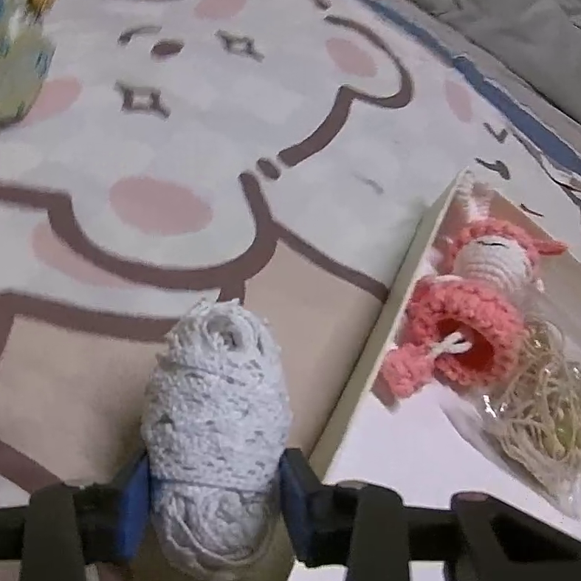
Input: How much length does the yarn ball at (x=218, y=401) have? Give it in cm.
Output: 6.8
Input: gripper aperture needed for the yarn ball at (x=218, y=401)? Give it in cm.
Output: 3.4
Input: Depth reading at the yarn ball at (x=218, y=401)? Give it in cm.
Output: 12.7
